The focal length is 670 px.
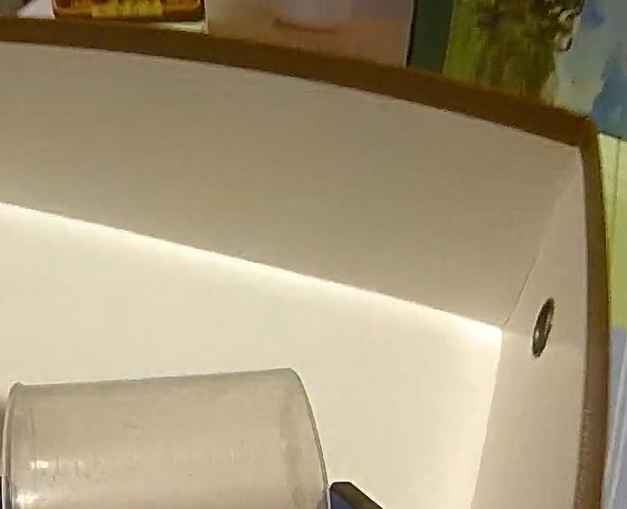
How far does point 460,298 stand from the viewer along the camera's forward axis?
29.3cm

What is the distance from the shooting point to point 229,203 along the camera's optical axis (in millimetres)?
290

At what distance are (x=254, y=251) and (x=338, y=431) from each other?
0.090m

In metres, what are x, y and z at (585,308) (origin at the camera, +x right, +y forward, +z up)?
(0.075, 0.178, -0.013)

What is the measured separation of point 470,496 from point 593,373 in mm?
111

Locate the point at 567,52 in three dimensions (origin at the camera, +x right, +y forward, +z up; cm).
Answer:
(15.6, 38.2, 12.1)

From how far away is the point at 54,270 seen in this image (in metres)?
0.306

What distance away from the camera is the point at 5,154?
0.302 metres

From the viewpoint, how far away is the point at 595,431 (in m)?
0.145

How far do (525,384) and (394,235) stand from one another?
0.270ft

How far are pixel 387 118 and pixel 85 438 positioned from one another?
0.509ft

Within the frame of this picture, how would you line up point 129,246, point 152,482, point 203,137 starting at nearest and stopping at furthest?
point 152,482 < point 203,137 < point 129,246

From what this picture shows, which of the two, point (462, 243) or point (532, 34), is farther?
point (532, 34)

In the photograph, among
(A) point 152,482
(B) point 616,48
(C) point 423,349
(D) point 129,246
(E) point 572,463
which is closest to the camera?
(A) point 152,482

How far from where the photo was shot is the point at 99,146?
28.2cm

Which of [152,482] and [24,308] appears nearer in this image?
[152,482]

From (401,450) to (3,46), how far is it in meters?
0.227

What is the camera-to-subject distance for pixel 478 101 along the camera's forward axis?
0.731 ft

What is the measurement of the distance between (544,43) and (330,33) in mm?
133

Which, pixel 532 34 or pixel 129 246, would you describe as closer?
pixel 129 246

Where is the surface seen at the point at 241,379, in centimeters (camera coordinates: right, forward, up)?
(-1.5, 14.5, -2.7)

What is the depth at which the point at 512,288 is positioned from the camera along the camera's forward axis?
0.913 ft

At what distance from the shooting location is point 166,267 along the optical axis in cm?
31.1
